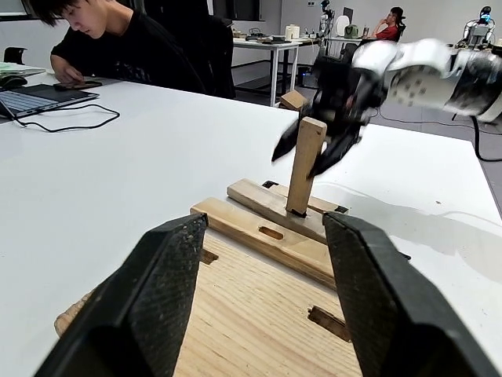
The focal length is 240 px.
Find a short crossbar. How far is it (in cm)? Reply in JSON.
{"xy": [305, 165], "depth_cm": 25.7}
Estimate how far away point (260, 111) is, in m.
0.677
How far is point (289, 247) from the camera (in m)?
0.251
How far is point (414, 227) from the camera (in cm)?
30.7
